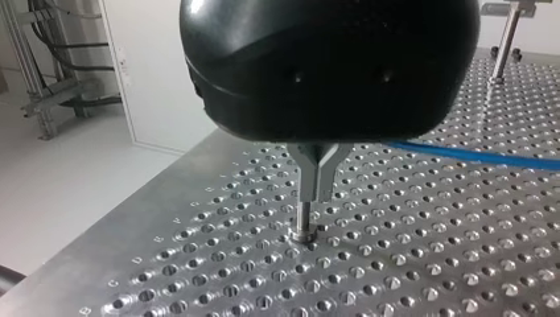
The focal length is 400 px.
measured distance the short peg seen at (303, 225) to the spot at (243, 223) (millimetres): 43
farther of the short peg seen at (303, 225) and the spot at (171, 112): spot at (171, 112)
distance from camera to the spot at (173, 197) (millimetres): 296
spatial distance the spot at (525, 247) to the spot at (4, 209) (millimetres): 1626
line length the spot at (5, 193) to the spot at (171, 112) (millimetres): 669
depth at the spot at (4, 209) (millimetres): 1413
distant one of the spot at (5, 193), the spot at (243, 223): spot at (5, 193)
